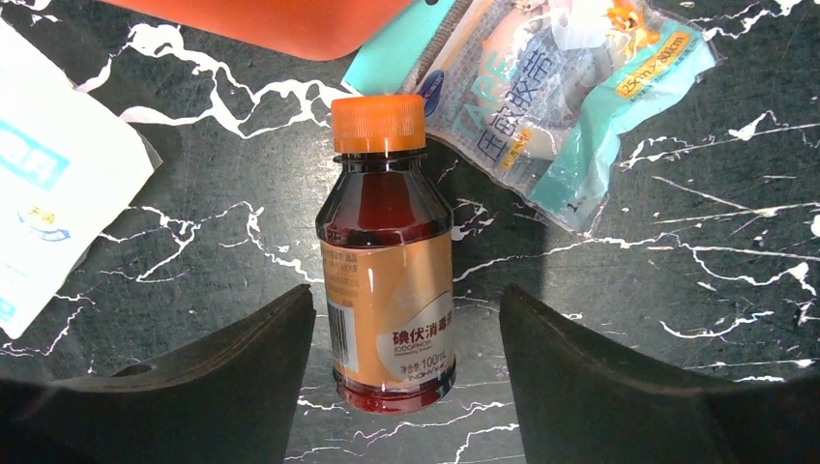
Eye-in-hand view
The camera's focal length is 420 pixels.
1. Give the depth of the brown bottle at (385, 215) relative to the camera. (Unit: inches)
About 4.7 in from the camera.
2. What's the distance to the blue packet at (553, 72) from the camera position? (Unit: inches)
5.1 in or so.
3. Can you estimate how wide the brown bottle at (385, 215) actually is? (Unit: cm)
It's about 3.9 cm across.
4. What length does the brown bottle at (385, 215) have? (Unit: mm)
98 mm, roughly.
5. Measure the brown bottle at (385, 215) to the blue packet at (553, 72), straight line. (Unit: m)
That's roughly 0.069 m.
